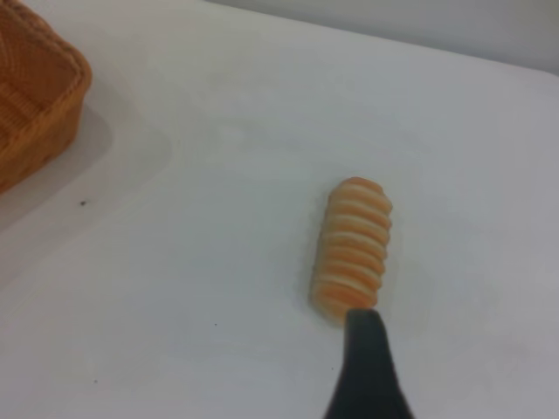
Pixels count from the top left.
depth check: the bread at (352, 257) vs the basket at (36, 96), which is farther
The basket is farther.
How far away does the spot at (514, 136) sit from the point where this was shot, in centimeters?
Around 60.5cm.
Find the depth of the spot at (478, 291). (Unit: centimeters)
I'd estimate 49.6cm.
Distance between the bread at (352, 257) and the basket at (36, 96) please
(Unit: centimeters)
Approximately 34.8cm.
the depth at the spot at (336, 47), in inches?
Depth: 25.9in.
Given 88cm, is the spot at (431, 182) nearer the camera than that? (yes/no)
yes
